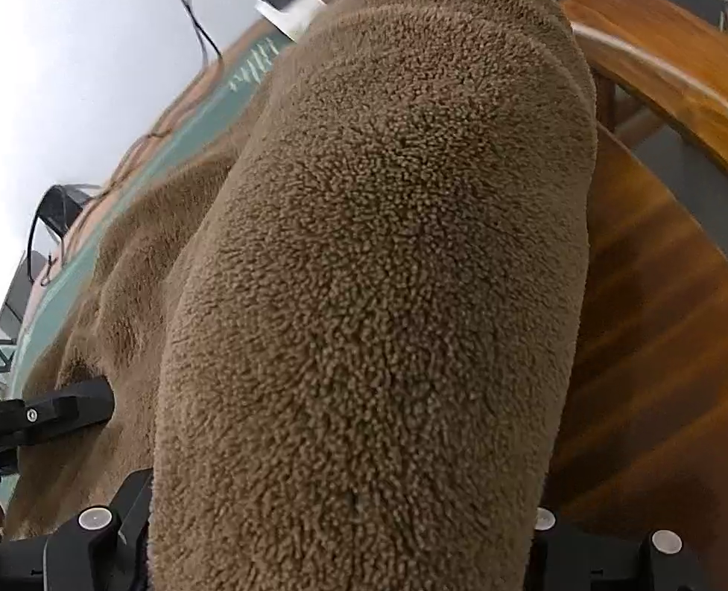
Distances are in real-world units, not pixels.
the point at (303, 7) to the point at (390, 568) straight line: 49.9 centimeters
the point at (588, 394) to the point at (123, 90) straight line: 220.2 centimeters
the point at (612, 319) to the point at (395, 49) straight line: 10.9 centimeters
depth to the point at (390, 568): 5.4 centimeters
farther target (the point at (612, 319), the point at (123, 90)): the point at (123, 90)
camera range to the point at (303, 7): 41.2 centimeters
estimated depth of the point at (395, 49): 9.1 centimeters
